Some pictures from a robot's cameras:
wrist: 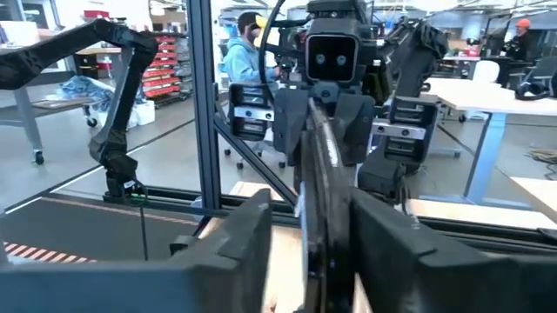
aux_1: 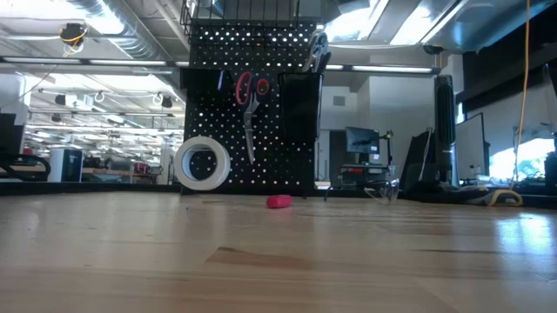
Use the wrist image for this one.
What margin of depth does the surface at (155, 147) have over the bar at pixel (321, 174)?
2735 mm.

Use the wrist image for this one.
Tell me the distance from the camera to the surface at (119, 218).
1751 mm.

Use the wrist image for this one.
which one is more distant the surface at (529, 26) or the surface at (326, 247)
The surface at (529, 26).

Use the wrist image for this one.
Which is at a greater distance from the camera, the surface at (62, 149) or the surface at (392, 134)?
The surface at (62, 149).

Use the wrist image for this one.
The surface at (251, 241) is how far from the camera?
71 mm.

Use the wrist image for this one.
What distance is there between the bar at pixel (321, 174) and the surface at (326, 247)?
25 mm.

